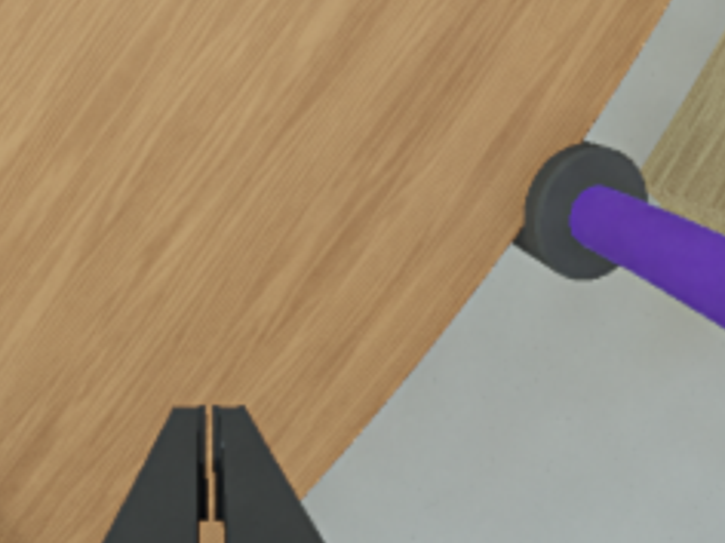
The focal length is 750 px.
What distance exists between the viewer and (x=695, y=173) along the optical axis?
4.335 feet

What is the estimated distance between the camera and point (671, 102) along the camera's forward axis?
1455 mm

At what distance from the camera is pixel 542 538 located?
1724 mm

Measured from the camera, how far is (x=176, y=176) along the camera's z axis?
1.393 feet

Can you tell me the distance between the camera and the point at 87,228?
0.42 meters

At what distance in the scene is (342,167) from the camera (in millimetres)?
447

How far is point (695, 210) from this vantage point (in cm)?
134.6
